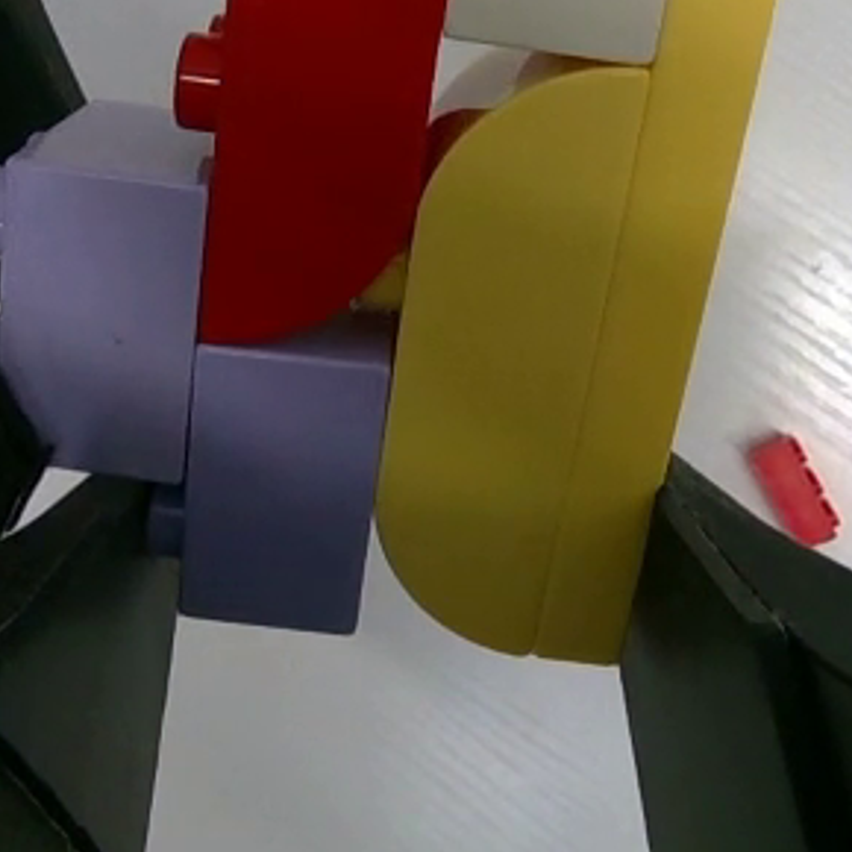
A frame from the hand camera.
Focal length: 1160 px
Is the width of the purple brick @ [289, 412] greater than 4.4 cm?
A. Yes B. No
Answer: B
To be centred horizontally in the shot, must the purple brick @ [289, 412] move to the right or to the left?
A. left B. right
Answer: B
